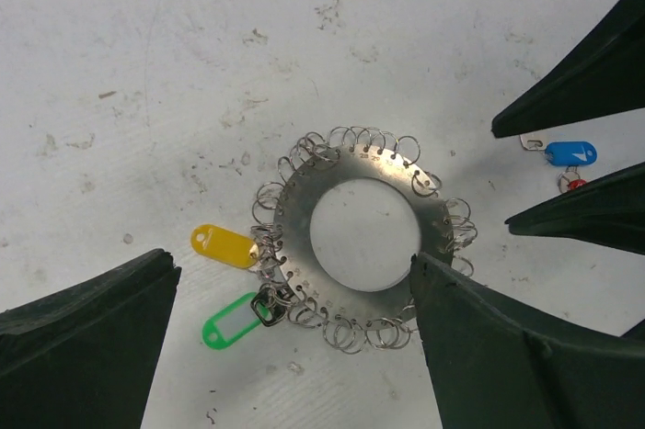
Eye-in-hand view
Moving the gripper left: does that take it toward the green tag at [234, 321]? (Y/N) Y
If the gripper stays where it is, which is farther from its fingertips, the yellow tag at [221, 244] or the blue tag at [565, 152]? blue tag
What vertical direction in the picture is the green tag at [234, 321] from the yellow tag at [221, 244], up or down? down
